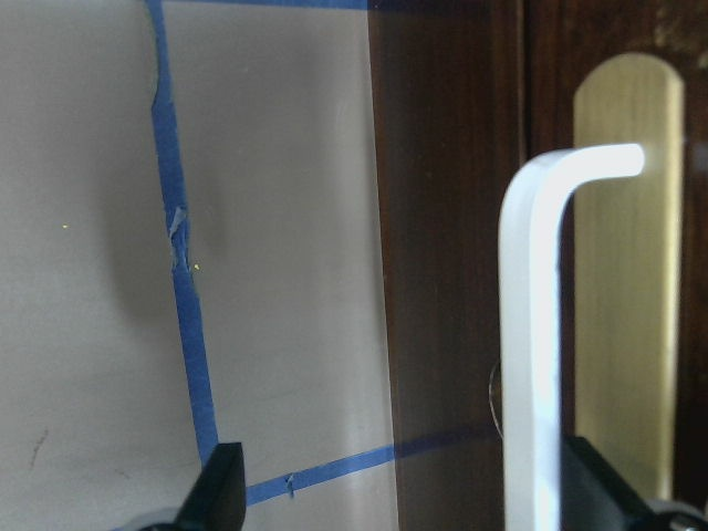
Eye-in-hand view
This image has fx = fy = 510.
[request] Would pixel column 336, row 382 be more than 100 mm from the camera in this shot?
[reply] yes
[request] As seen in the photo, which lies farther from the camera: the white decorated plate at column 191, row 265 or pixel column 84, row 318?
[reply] I don't see the white decorated plate anywhere in the frame.
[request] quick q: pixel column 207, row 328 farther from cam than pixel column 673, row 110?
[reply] yes
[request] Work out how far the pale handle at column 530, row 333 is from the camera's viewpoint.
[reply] 121 mm
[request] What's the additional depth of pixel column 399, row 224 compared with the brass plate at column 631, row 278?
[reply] 123 mm
